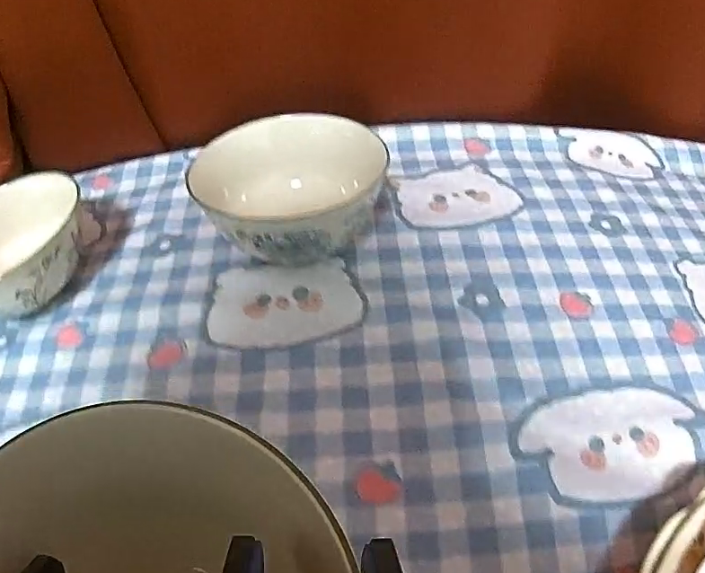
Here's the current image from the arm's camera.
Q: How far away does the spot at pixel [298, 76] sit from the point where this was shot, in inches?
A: 18.1
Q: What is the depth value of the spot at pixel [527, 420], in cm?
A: 28.2
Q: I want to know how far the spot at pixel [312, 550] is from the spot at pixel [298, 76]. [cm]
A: 43.0
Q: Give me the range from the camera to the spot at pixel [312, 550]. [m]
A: 0.104
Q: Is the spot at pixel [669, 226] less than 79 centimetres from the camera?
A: Yes
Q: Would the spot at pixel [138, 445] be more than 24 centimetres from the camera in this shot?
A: No
